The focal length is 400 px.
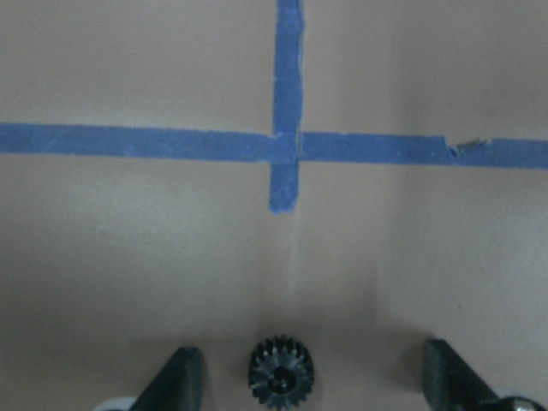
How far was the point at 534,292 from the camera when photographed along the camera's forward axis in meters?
0.142

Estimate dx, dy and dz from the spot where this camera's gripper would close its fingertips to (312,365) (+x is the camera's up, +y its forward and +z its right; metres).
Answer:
(0.002, -0.020, 0.000)

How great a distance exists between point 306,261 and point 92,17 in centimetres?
10.8

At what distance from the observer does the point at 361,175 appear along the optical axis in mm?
137

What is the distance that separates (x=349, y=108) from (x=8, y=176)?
0.384 ft

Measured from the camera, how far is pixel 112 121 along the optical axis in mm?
133

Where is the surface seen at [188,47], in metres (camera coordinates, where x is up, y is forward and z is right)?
(0.053, 0.132, -0.029)

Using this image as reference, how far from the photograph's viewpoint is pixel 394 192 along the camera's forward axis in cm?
13.8

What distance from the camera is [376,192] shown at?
0.137 metres

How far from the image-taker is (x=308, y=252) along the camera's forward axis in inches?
5.43

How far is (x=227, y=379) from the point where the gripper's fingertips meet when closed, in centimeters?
3.6

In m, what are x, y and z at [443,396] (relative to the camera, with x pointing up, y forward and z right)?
(-0.061, 0.128, 0.054)

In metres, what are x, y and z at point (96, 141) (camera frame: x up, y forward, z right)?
(0.022, 0.133, -0.060)

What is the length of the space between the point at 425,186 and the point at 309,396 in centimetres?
8.5

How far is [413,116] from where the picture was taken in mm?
136

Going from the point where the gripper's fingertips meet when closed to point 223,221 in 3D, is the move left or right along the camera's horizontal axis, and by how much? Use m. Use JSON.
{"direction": "left", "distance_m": 0.030}

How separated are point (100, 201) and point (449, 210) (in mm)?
120

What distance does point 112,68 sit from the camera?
132mm

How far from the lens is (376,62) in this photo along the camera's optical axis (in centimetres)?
13.4

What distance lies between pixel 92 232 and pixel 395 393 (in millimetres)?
120
